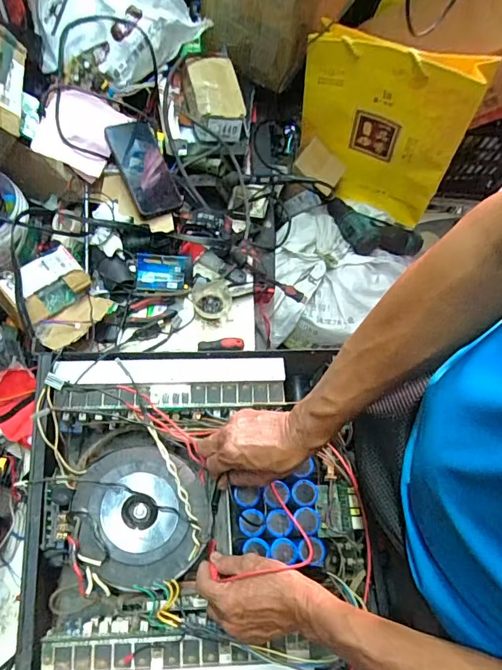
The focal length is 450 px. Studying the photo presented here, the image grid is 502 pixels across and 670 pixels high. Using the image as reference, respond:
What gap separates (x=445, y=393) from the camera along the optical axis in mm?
398

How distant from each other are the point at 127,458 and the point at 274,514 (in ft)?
0.67

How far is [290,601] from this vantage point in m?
0.44

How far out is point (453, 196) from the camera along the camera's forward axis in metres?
1.46

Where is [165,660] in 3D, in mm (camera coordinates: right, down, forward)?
(-98, 378, 460)

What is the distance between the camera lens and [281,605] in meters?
0.44

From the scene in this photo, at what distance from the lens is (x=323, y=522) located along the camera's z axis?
58.8 centimetres

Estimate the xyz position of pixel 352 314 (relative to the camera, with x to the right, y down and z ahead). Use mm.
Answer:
(206, -29, 996)

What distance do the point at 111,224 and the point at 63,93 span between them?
226mm

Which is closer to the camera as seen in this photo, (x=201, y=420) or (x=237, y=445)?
(x=237, y=445)

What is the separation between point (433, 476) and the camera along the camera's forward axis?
0.37 metres

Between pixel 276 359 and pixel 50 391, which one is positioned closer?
pixel 50 391

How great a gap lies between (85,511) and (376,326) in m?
0.40

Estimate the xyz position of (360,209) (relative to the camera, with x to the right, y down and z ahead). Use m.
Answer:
(0.235, -0.266, 1.106)

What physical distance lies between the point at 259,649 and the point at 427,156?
0.87 meters

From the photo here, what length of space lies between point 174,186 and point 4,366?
40.1 cm

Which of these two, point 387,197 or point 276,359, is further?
point 387,197

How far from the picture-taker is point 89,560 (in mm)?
484

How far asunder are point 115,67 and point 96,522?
0.71 metres

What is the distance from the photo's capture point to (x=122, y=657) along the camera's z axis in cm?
45.0

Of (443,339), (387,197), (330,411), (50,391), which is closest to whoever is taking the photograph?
(443,339)

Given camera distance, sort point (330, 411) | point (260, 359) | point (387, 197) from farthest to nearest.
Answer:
point (387, 197)
point (260, 359)
point (330, 411)

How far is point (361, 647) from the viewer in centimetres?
38.3
